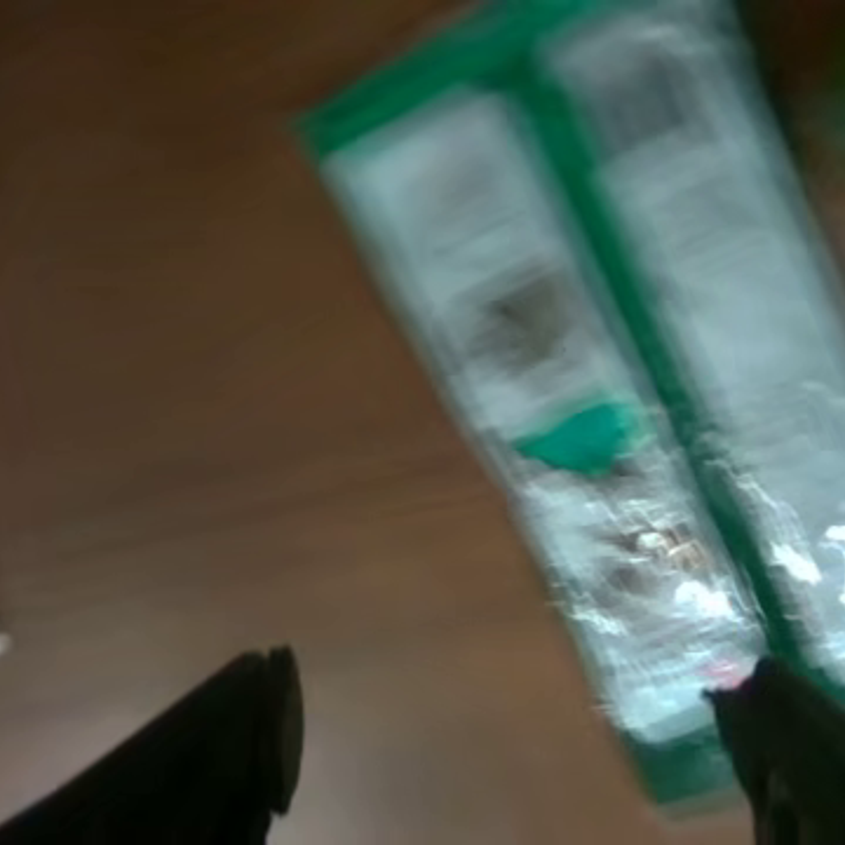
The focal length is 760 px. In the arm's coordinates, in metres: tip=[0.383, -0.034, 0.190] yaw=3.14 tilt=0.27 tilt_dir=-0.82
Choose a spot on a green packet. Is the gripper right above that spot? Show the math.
Green packet: pixel (562, 179)
Spot straight below the gripper: (599, 402)
Gap right in the picture ≈ -0.014 m
Gap up in the picture ≈ 0.075 m
Picture right, in the arm's axes = (cos(yaw), sin(yaw)) = (cos(3.14), sin(3.14)) = (-1.000, 0.002)
Picture up, in the arm's axes = (-sin(yaw), cos(yaw)) = (-0.002, -1.000)
Move = gap right × picture right + gap up × picture up = -0.014 × (-1.000, 0.002) + 0.075 × (-0.002, -1.000) = (0.014, -0.075) m
Target = tip + move = (0.383, -0.034) + (0.014, -0.075) = (0.397, -0.109) m
Distance to move = √(0.014² + (-0.075)²) = 0.076 m
Lined up (within 0.02 m)? 0.076 ≥ 0.02, so no
